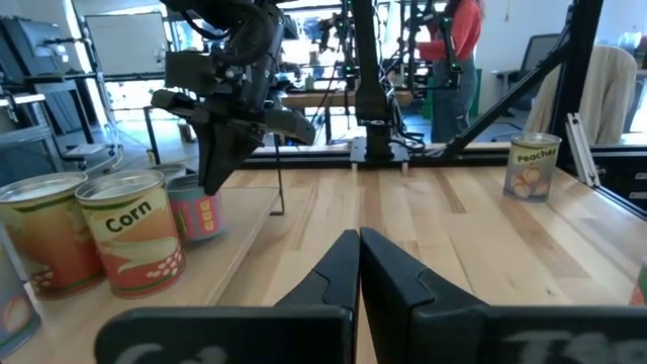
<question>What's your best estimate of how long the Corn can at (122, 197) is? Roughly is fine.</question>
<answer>114 mm</answer>
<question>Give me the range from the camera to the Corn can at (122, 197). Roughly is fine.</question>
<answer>261 mm</answer>
